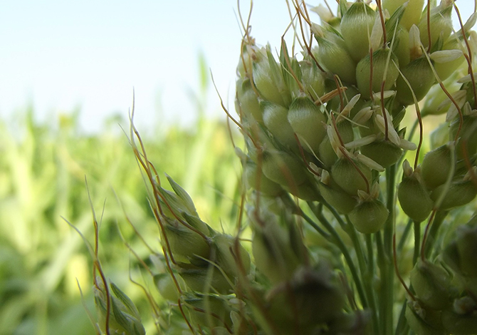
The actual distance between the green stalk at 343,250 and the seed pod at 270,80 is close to 1.9 cm.
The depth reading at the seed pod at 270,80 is 6.1 cm.
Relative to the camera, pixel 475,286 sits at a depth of 4.9 cm.
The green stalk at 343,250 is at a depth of 6.3 cm.
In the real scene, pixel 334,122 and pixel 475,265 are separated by 1.7 cm, point to point.
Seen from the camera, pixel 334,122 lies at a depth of 5.6 cm.
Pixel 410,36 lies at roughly 5.8 cm from the camera.
